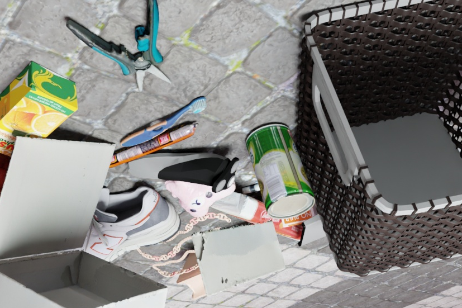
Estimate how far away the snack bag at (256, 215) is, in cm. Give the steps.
Endpoints: (214, 202), (301, 235)
True size ≈ 16.1 cm
Apparent size = √((301 - 214)² + (235 - 202)²) = 93 px
Focal length ≈ 510 px
Distance from the camera = focal length · true size / apparent size = 510 · 16.1 / 93 = 88.3 cm
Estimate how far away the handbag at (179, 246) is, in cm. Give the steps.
Endpoints: (224, 214), (192, 298)
True size ≈ 16.4 cm
Apparent size = √((224 - 192)² + (298 - 214)²) = 90 px
Distance from the camera = focal length · true size / apparent size = 510 · 16.4 / 90 = 92.9 cm
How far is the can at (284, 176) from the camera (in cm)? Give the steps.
Endpoints: (262, 124), (296, 216)
True size ≈ 13.6 cm
Apparent size = √((296 - 262)² + (216 - 124)²) = 98 px
Distance from the camera = focal length · true size / apparent size = 510 · 13.6 / 98 = 70.8 cm
